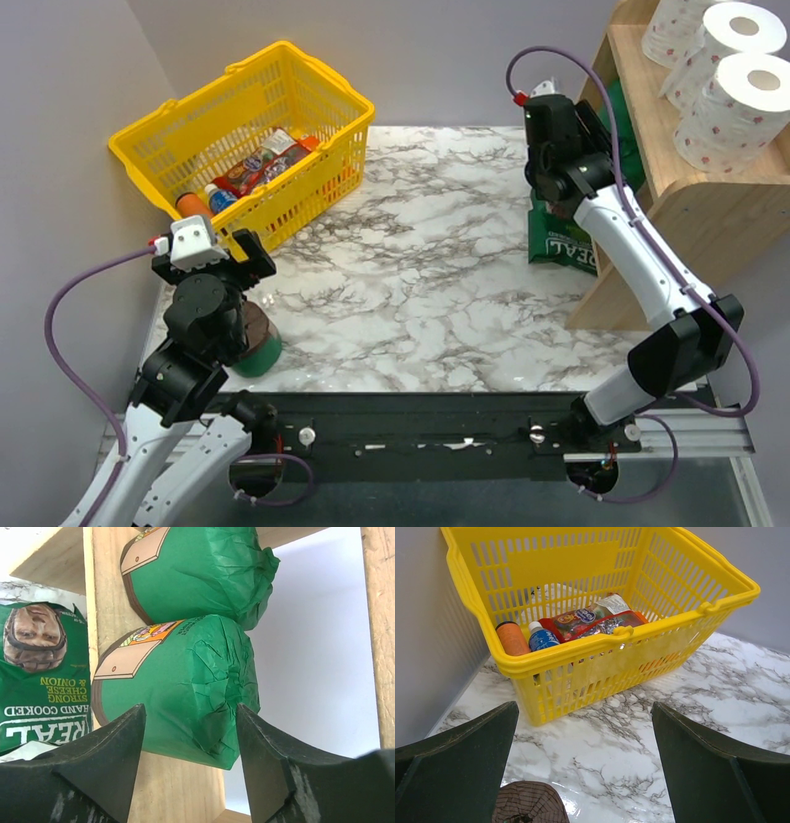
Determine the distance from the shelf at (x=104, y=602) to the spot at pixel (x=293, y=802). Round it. 23 centimeters
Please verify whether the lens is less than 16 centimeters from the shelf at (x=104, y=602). no
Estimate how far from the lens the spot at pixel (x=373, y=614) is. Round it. 10 centimeters
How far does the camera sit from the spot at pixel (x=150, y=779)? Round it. 25 centimeters
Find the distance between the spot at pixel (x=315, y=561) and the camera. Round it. 38 centimeters
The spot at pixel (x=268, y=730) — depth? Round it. 10 centimeters
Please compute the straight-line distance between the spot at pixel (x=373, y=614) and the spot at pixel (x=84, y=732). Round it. 40 centimeters
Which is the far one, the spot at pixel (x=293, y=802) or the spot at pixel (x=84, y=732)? the spot at pixel (x=84, y=732)
